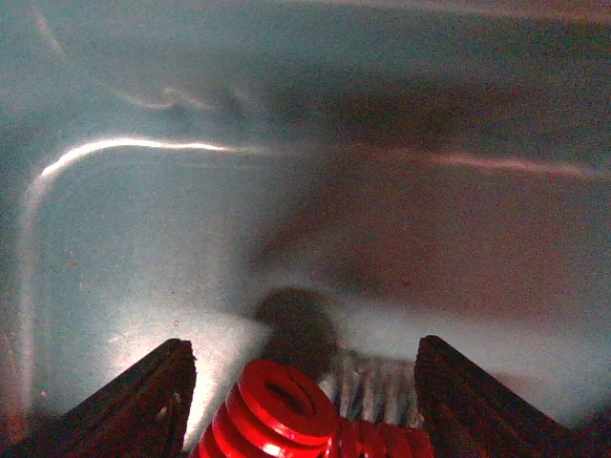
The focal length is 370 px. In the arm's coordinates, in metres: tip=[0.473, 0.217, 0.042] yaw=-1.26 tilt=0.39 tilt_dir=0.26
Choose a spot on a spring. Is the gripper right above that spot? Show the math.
Spring: pixel (274, 414)
Where the gripper would land: (305, 331)
Gap right in the image ≈ -0.008 m
Gap up in the image ≈ -0.011 m
Image right, in the arm's axes = (cos(yaw), sin(yaw)) = (cos(-1.26), sin(-1.26)) = (0.306, -0.952)
Image up, in the arm's axes = (-sin(yaw), cos(yaw)) = (0.952, 0.306)
Move = gap right * image right + gap up * image up = -0.008 * (0.306, -0.952) + (-0.011) * (0.952, 0.306) = (-0.013, 0.004) m
New position = tip + move = (0.473, 0.217) + (-0.013, 0.004) = (0.460, 0.221) m
Length of the move = sqrt((-0.013)^2 + 0.004^2) = 0.014 m
Lined up (within 0.02 m)? 0.014 < 0.02, so yes
